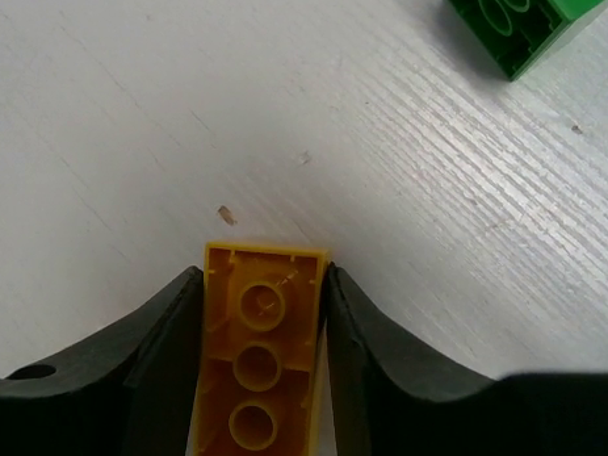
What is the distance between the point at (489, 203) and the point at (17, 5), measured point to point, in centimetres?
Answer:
16.3 centimetres
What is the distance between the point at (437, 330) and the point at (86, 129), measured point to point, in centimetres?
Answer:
12.6 centimetres
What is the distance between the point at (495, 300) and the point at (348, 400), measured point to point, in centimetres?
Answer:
7.1 centimetres
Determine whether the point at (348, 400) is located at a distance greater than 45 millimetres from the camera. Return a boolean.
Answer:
true
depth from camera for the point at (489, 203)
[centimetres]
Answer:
14.5 centimetres
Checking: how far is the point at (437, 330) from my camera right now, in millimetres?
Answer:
148 millimetres
